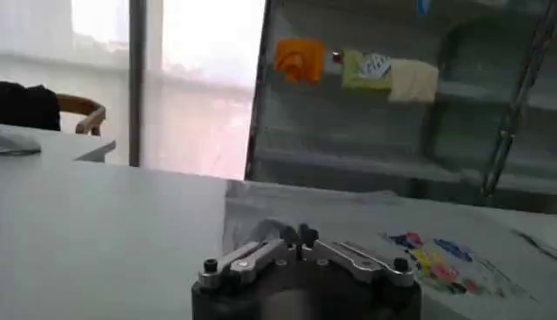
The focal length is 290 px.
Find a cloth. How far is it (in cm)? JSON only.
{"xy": [300, 52], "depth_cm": 104.5}
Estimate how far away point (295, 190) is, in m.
0.60
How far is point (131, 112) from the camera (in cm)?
166.3
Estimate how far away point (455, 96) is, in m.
1.20
